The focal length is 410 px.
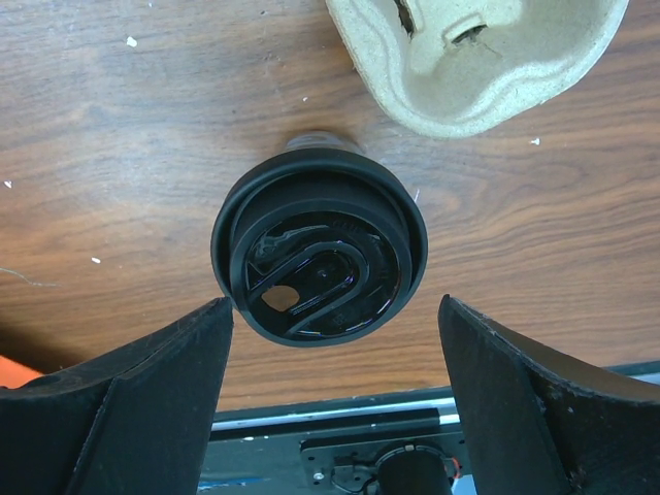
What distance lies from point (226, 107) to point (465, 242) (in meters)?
0.176

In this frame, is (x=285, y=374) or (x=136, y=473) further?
(x=285, y=374)

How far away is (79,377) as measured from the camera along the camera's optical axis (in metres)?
0.074

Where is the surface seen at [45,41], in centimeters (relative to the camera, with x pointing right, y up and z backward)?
(-14.8, 10.8, -20.4)

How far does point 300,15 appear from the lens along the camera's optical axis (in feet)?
0.672

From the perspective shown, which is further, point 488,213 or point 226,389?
point 226,389

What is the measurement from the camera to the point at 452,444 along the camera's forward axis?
1.257 feet

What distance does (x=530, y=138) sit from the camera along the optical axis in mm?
245

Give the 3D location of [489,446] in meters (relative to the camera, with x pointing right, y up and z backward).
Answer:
(0.037, -0.048, -0.100)

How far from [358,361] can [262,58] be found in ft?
0.760

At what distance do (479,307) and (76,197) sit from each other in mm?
286

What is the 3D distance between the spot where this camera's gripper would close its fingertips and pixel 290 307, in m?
0.027

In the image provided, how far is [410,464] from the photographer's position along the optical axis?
14.01 inches

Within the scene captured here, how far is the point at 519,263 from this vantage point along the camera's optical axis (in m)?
0.292

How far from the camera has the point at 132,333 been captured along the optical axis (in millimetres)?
303

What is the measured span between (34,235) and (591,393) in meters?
0.307

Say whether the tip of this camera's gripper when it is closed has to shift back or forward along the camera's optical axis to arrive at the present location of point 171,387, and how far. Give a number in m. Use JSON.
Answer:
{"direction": "back", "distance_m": 0.055}

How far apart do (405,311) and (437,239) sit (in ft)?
0.210

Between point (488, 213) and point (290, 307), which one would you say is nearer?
point (290, 307)

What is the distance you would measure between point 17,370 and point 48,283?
80mm

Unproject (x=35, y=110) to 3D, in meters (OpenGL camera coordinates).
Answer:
(-0.166, 0.078, -0.220)

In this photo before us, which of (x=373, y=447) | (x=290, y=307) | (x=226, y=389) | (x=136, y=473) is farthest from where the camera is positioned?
(x=373, y=447)

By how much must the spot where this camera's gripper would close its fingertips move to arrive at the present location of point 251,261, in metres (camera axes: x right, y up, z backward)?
(-0.031, 0.015, -0.002)

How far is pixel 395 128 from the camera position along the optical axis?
23.7 cm

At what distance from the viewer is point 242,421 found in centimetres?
36.4

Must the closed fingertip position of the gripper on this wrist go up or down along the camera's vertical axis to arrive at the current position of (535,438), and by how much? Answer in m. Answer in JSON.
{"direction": "down", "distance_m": 0.017}

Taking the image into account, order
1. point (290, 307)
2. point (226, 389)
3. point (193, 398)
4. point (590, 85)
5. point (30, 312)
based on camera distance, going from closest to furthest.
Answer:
1. point (193, 398)
2. point (290, 307)
3. point (590, 85)
4. point (30, 312)
5. point (226, 389)
